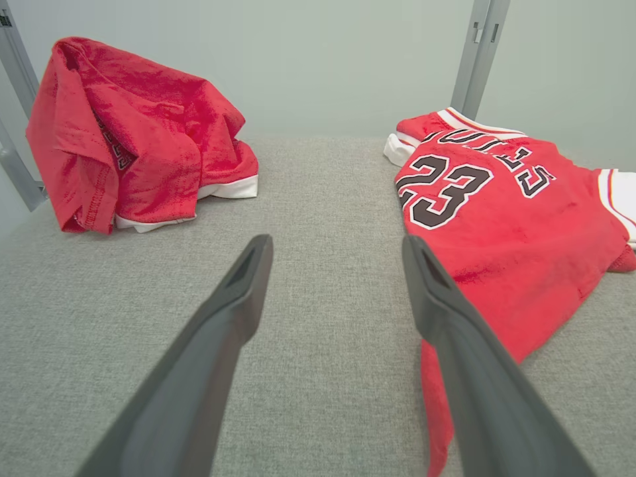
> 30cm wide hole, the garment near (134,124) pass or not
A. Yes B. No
A. Yes
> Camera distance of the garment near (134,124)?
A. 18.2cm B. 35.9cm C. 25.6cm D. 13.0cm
C. 25.6cm
